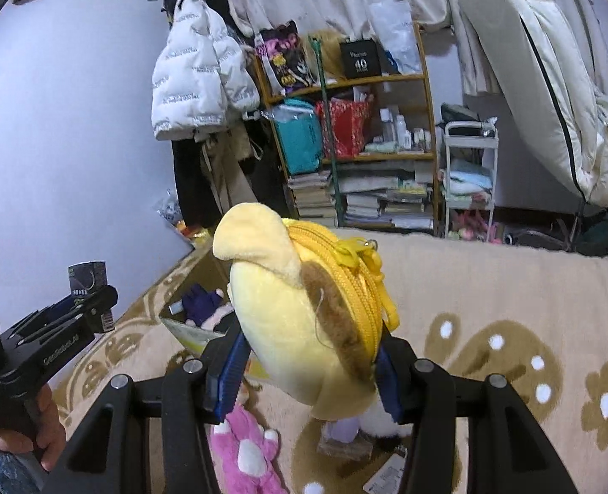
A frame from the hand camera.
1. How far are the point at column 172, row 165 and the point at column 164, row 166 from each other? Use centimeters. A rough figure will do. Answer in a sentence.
From the point at column 172, row 165 to the point at column 164, row 166 it is 5 centimeters.
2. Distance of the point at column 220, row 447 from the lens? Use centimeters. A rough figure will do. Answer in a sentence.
The point at column 220, row 447 is at a depth of 19 centimeters.
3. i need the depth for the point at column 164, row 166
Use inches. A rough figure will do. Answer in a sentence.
The distance from the camera to the point at column 164, row 166 is 47 inches.
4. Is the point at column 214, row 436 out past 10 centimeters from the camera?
Yep
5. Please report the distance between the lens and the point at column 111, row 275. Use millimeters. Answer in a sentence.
The point at column 111, row 275 has a depth from the camera of 1029 millimeters.
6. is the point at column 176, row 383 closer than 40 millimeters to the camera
Nope
